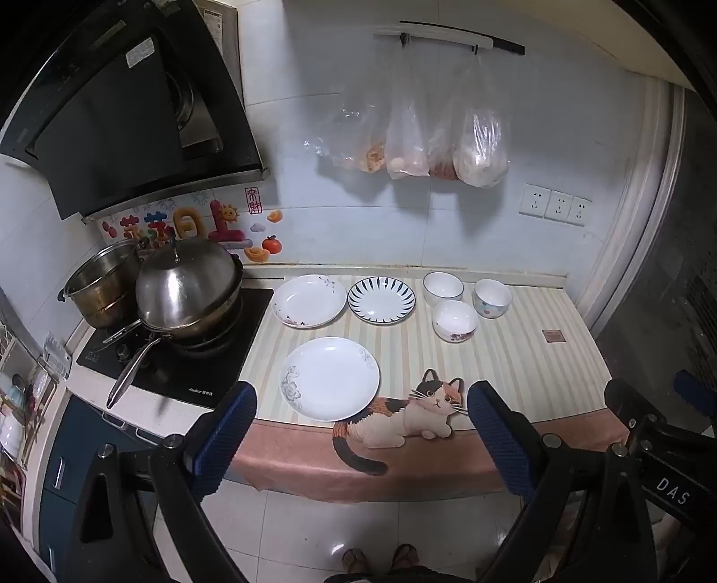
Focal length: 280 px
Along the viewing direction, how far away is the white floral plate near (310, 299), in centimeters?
77.0 cm or so.
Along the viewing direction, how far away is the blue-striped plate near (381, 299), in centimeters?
75.7 cm or so.
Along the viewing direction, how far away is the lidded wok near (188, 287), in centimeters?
50.6 cm or so.
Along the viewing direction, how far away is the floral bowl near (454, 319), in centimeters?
65.8 cm or so.
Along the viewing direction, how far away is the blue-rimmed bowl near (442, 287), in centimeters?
72.8 cm or so.
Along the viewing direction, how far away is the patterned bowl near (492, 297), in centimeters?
71.0 cm or so.
